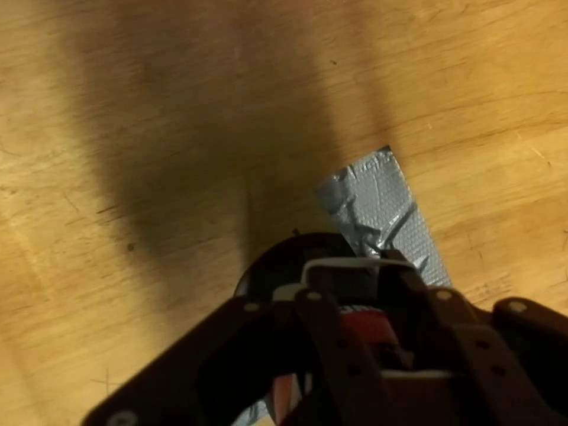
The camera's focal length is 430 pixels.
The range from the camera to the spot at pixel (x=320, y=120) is 23.6 centimeters.
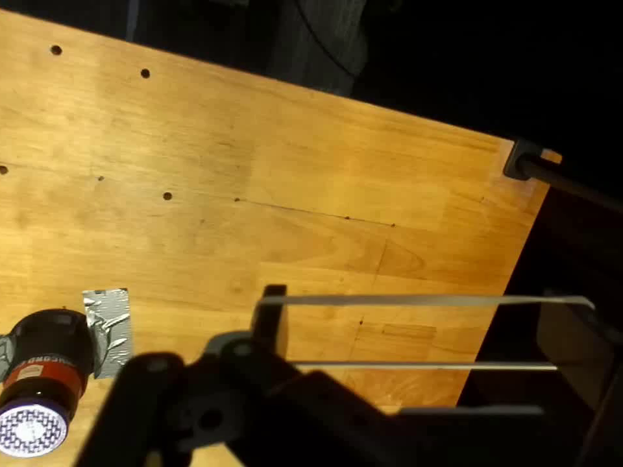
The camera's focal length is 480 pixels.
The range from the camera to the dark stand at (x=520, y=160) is 64.5 centimeters.
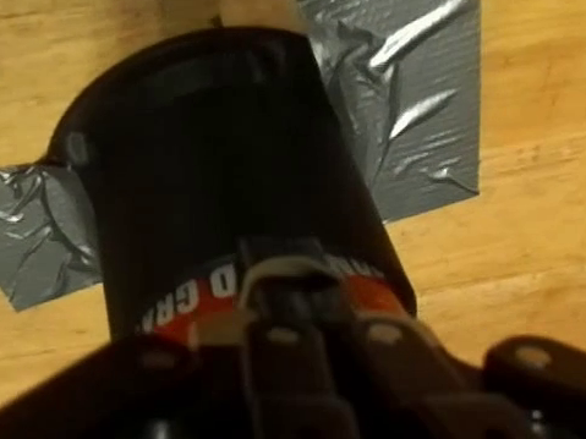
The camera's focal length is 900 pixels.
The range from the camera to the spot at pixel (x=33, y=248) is 29.0 centimeters.
